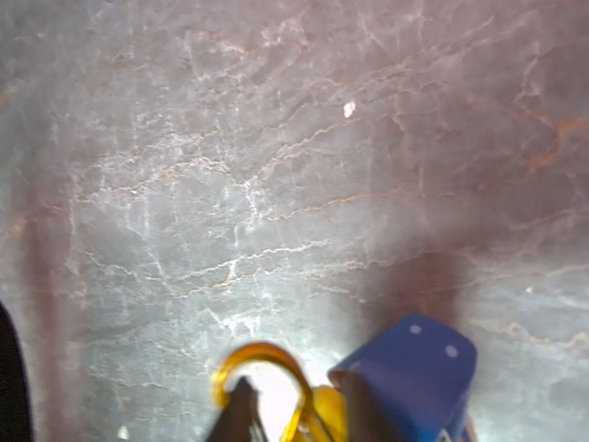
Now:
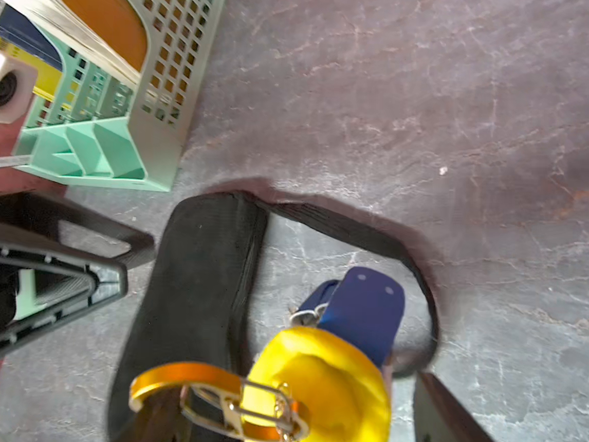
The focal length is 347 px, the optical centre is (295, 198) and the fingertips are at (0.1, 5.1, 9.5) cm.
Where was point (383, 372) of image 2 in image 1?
out of view
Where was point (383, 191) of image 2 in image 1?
[261, 156]
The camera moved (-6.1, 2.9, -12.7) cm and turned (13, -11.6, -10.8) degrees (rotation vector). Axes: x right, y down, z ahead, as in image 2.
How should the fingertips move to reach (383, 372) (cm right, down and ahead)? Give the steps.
In image 1: out of view, so can't triangulate
Estimated depth ≈ 14.6 cm
Right of the camera ≈ 3.7 cm
Down from the camera ≈ 6.8 cm
Offset = (right, down, depth) − fingertips = (3.7, 6.8, 14.6) − (0.1, 5.1, 9.5) = (3.6, 1.7, 5.1) cm
Between the fingers? no
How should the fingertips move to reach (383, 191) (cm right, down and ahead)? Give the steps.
In image 1: (261, 156)
Lens distortion: small
Corrected for the turn = (261, 156) rotated by (-13, 11.6, 10.8) degrees = (332, 236)
Shift in x = 332 − 383 = -51 px
Pixels from centre = 332 − 295 = 37 px
Depth = (focal length × move right − pixels from centre × move ahead) / shift = (347 × (-6.1) − 37 × (-12.7)) / (-51) = (-2116.7 − (-469.9)) / (-51) = -1646.8 / (-51) = 32.3 cm
Right of the camera = (x − centre x) × depth / focal length = (383 − 295) × 32.3 / 347 = 8.2 cm
Down from the camera = (y − centre y) × depth / focal length = (191 − 198) × 32.3 / 347 = -0.7 cm
Offset = (right, down, depth) − fingertips = (8.2, -0.7, 32.3) − (0.1, 5.1, 9.5) = (8.1, -5.8, 22.8) cm
Between the fingers? no
